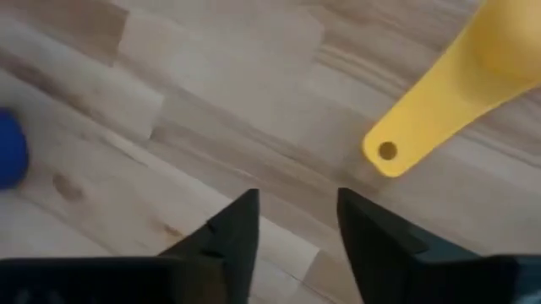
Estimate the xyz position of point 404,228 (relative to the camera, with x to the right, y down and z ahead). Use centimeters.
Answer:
(3.3, 1.9, 7.0)

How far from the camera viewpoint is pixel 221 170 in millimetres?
191

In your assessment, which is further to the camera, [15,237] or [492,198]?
[15,237]

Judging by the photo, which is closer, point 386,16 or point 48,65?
point 386,16

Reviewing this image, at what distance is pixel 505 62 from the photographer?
0.14 meters

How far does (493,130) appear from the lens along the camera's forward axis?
14.9cm

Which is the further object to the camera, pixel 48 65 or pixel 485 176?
pixel 48 65

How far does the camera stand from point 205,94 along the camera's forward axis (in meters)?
0.19

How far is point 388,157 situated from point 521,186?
0.07 metres

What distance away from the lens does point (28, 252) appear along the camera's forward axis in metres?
0.25

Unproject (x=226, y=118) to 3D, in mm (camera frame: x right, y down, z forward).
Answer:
(-33, -23, 187)

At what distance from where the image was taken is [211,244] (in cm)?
6.3

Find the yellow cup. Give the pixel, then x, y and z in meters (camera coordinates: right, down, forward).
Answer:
(473, 76), at (0.107, -0.042, 0.147)

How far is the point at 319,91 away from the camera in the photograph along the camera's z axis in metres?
0.17

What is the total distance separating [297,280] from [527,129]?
0.528 feet

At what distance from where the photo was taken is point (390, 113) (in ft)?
0.51

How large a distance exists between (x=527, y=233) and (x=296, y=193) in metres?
0.13

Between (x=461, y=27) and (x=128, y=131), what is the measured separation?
0.744 ft
